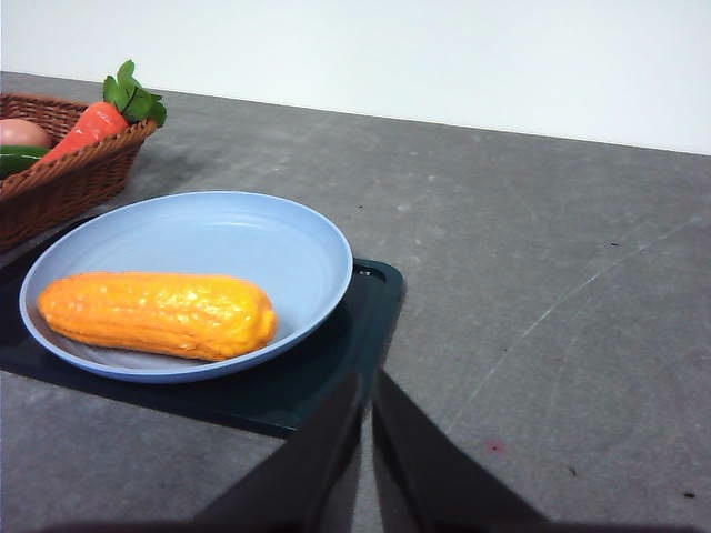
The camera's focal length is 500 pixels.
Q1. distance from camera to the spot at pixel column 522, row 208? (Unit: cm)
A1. 48.3

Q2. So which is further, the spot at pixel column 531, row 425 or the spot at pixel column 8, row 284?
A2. spot at pixel column 8, row 284

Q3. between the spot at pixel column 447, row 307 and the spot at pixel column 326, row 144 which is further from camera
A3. spot at pixel column 326, row 144

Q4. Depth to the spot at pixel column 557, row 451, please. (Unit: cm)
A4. 25.2

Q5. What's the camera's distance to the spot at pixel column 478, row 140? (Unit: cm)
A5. 64.8

